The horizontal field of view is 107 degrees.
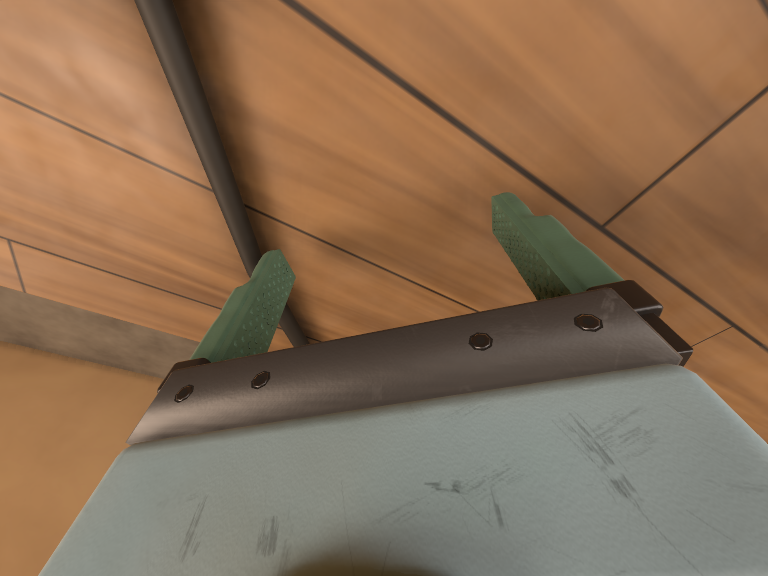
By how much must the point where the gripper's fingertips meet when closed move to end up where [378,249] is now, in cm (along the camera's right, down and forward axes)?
(-0.4, 0.1, 2.7)

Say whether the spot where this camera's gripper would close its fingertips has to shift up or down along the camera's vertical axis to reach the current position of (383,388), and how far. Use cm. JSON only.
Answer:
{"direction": "down", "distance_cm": 4.5}

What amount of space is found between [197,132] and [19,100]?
8.1 centimetres

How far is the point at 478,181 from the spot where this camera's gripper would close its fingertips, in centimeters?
5.9

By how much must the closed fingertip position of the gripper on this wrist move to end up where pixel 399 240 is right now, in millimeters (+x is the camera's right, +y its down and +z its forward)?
(9, -4, 23)

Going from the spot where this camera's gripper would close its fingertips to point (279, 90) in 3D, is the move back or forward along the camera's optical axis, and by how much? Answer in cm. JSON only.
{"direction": "back", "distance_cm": 2.7}

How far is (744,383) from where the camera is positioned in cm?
29.0

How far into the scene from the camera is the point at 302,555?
39 mm

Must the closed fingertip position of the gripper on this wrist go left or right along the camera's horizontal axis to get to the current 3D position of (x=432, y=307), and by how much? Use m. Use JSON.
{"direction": "right", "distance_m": 0.036}

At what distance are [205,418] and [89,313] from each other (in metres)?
1.770

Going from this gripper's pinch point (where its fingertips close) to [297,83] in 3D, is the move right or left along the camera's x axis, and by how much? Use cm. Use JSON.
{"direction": "left", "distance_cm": 3.7}

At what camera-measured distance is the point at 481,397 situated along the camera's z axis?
50mm

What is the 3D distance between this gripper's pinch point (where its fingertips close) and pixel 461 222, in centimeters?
4.9

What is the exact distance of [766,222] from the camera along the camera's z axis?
16.9cm

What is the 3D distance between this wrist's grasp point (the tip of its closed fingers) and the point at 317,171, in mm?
49

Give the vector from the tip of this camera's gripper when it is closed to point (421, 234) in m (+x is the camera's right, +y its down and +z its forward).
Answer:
(0.022, -0.007, 0.020)

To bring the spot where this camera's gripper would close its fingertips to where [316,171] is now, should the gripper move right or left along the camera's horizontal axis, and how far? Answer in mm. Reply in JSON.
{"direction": "left", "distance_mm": 35}

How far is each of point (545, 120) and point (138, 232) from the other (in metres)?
0.226

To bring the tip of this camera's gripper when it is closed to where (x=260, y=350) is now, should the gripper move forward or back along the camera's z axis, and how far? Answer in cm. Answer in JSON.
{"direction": "back", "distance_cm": 3.3}

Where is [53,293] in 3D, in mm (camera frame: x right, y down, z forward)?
(-228, 4, 196)
